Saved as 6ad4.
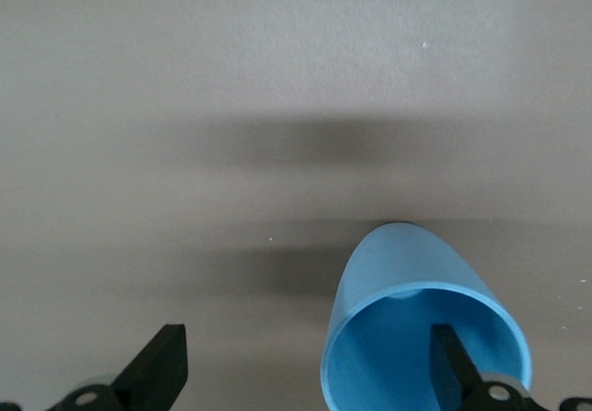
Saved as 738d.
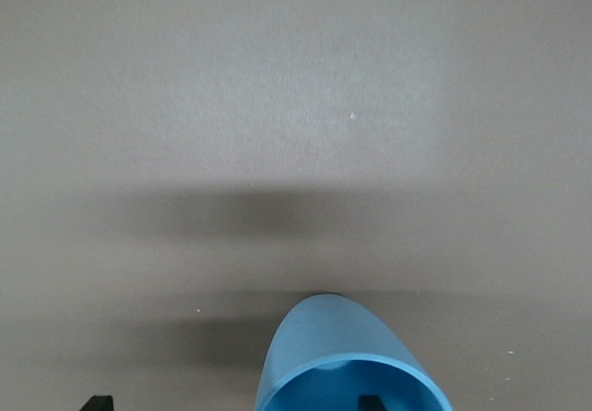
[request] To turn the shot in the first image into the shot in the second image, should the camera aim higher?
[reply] Yes
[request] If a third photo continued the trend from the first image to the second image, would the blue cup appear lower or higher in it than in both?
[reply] Lower
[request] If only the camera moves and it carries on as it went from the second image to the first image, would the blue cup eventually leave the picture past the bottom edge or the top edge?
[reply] The top edge
